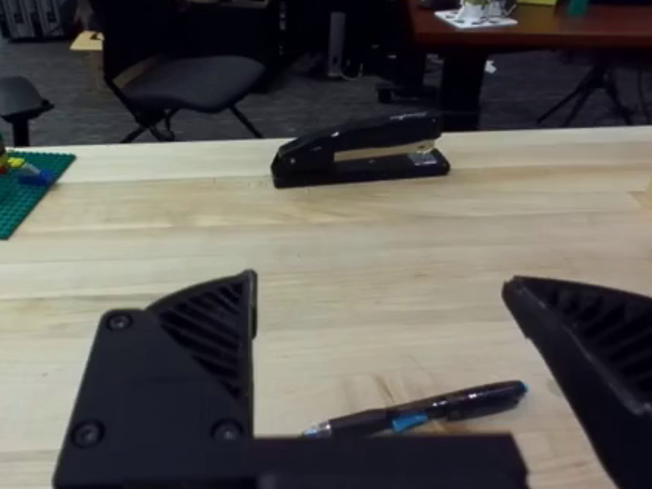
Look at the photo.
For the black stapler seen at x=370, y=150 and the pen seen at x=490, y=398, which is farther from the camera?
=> The black stapler is further away.
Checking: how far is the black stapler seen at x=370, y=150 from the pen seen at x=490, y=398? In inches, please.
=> roughly 11.5 in
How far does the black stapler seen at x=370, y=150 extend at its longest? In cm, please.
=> 15.8 cm or so.
